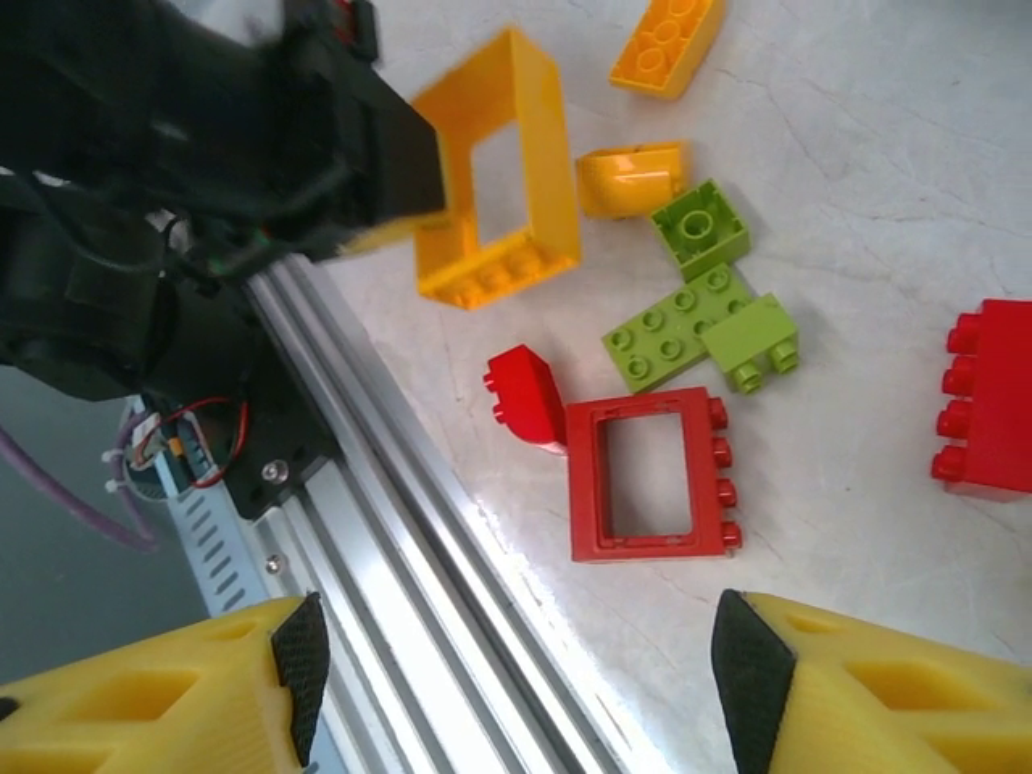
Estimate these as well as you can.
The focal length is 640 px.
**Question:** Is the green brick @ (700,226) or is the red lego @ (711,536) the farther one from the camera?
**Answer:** Between the green brick @ (700,226) and the red lego @ (711,536), the more distant from the lens is the green brick.

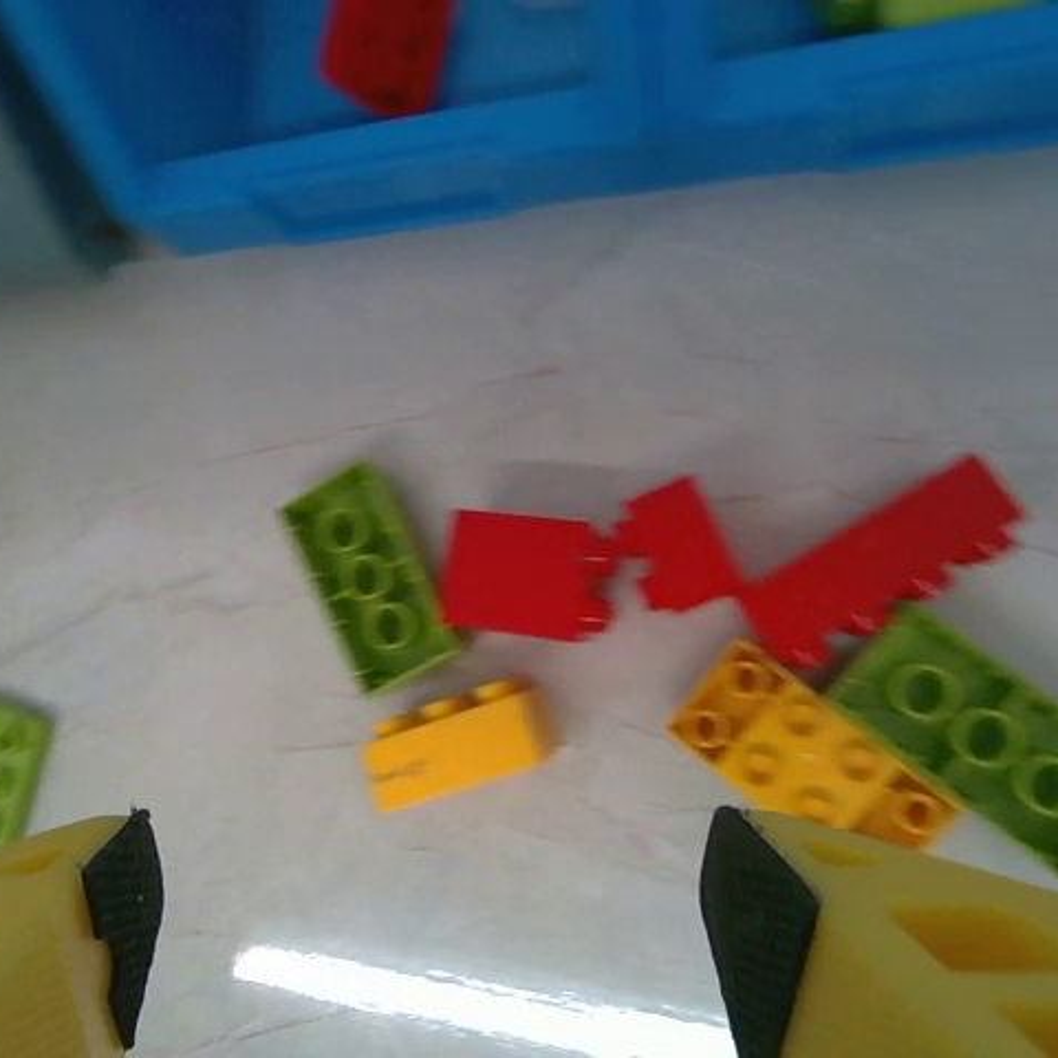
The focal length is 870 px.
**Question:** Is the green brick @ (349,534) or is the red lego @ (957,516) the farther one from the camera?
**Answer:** Between the green brick @ (349,534) and the red lego @ (957,516), the more distant from the lens is the green brick.

